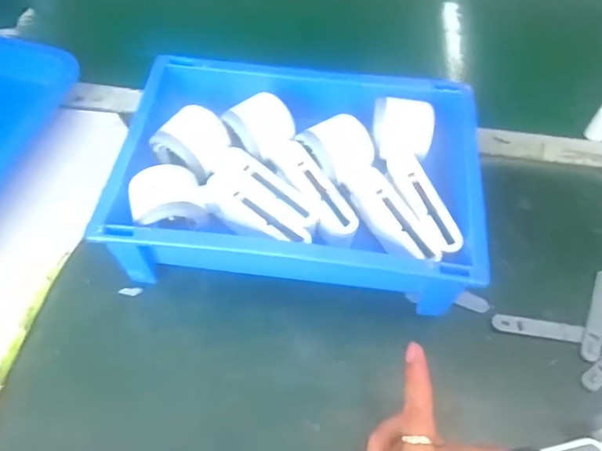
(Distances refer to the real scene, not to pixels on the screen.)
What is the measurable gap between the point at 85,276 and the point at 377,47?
80.4 cm

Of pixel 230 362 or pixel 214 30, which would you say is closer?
pixel 230 362

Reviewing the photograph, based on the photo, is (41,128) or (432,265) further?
(41,128)

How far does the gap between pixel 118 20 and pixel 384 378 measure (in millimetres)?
802

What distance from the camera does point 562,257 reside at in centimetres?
48.5

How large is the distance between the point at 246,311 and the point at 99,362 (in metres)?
0.128

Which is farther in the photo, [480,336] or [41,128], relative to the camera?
[41,128]

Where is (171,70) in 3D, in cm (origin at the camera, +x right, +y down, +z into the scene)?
(-12.8, -15.3, 49.6)

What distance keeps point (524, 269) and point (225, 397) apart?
29.4 cm

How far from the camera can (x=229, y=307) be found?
0.442 m

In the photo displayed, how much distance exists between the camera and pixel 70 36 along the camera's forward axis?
858 mm

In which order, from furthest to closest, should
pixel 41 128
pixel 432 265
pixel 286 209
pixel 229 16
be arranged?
pixel 229 16 > pixel 41 128 > pixel 286 209 > pixel 432 265

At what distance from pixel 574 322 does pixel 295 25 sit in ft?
2.624

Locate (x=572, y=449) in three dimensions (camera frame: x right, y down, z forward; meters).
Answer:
(0.185, 0.152, 0.339)

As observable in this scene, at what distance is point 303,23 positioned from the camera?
3.331 feet

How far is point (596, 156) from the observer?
0.548 m

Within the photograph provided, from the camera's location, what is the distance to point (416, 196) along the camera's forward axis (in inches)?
16.65

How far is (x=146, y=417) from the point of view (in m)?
0.399

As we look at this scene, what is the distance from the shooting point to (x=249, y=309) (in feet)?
1.445

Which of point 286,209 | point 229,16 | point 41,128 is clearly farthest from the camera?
point 229,16

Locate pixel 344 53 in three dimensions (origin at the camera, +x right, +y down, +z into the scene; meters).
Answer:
(0.091, -0.361, 1.053)

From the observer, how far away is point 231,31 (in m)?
1.009

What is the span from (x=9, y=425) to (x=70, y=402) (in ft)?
0.144
